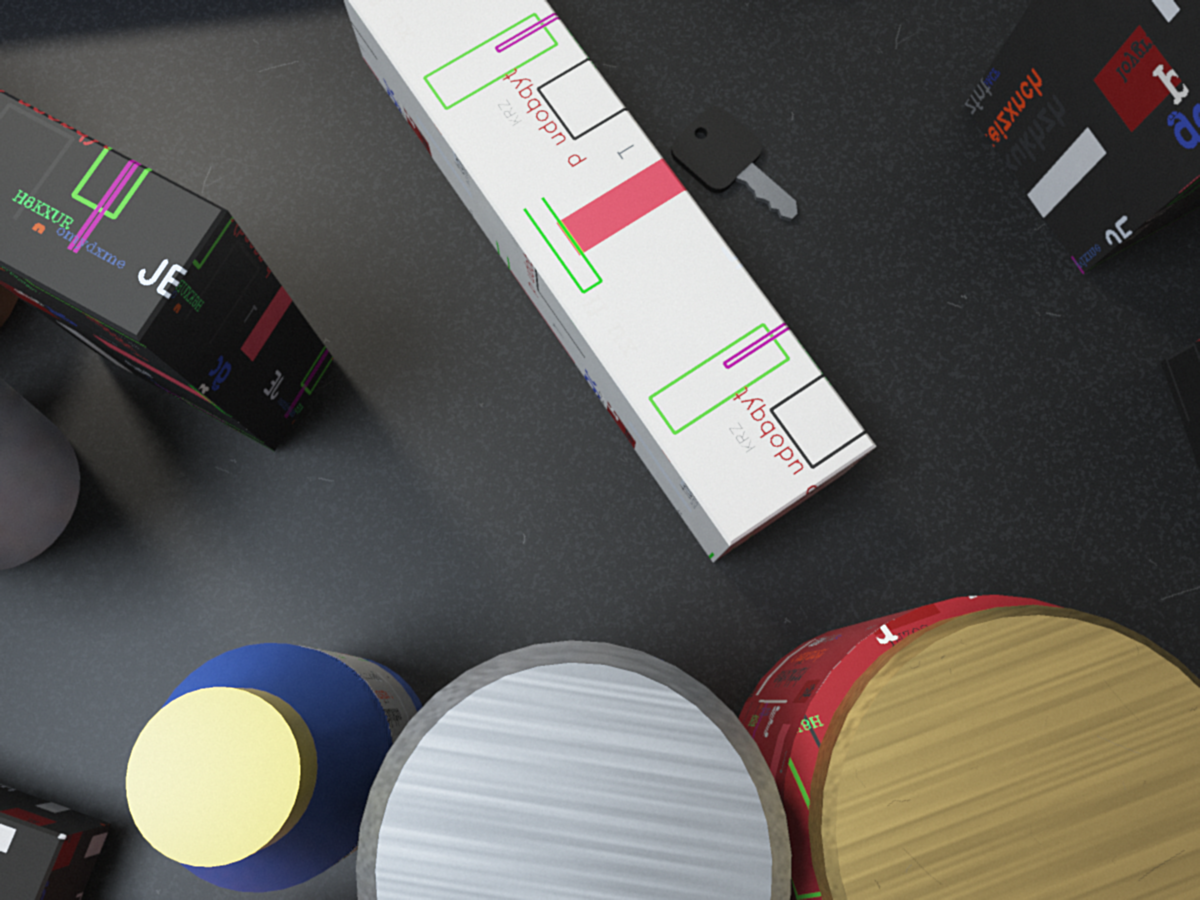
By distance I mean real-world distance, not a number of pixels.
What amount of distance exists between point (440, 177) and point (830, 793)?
0.713 feet

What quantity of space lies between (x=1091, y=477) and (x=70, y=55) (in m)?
0.33

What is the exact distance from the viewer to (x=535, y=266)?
285 mm

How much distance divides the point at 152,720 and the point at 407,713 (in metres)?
0.08

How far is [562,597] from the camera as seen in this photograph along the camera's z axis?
0.988 ft

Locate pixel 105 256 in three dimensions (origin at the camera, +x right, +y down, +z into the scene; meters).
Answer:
(-0.098, -0.038, 0.216)

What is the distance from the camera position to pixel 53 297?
220mm

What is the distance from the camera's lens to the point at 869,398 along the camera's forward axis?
1.036ft

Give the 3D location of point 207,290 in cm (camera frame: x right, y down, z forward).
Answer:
(-8.2, -3.3, 22.8)

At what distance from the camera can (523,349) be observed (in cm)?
31.7

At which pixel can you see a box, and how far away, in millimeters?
(150, 277), 215 millimeters

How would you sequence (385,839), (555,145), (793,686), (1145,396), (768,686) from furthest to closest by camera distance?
(1145,396) > (555,145) > (768,686) > (793,686) > (385,839)

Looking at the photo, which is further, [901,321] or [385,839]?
[901,321]

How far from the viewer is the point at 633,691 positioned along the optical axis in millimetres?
188

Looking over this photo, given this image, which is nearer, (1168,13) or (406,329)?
(1168,13)

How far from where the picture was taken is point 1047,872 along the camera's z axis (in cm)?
18.5

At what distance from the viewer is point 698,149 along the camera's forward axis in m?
0.33

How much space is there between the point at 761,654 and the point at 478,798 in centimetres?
13.2
